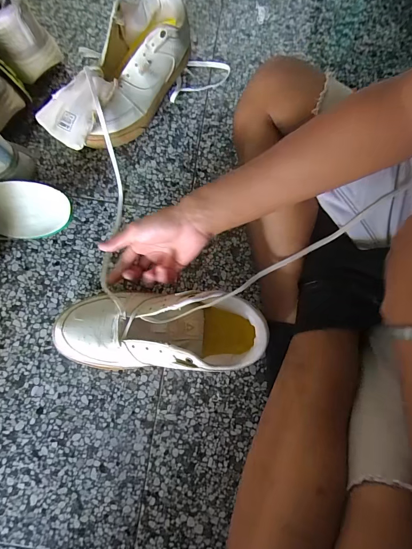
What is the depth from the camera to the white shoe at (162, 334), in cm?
43.0
